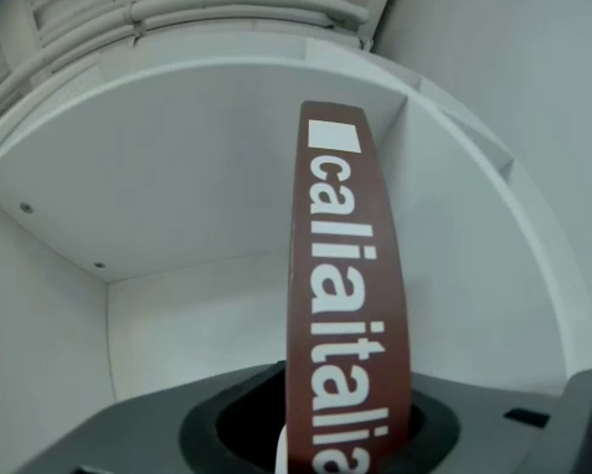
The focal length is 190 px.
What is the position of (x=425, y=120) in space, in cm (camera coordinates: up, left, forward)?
(9.2, -9.4, 11.5)

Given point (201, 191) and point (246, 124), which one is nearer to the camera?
point (246, 124)

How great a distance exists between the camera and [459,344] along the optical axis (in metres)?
0.10

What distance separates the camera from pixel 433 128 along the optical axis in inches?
4.32

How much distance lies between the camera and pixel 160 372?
0.611 feet

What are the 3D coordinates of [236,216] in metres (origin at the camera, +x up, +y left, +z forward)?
(0.024, 0.067, 0.209)

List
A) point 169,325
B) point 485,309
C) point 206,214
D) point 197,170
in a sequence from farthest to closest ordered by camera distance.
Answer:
point 169,325 → point 206,214 → point 197,170 → point 485,309

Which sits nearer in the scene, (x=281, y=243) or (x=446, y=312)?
(x=446, y=312)

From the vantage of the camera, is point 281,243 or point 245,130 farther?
point 281,243

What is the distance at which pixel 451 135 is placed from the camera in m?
0.10

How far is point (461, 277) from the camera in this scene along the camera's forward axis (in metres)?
0.10

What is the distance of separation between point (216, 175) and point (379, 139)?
149mm

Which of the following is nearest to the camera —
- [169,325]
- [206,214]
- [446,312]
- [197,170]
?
[446,312]

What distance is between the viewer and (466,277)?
0.320 ft

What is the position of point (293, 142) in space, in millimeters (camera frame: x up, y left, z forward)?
(80, 3, 153)

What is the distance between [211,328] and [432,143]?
0.32 metres

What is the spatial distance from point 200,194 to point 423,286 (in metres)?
0.22

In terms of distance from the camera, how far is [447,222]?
4.38 inches

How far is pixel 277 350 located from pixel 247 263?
5.39 inches

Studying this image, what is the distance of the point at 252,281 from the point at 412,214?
22.8 cm

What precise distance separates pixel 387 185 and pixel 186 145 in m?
0.17

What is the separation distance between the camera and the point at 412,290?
0.15m

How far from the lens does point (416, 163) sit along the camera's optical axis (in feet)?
0.43
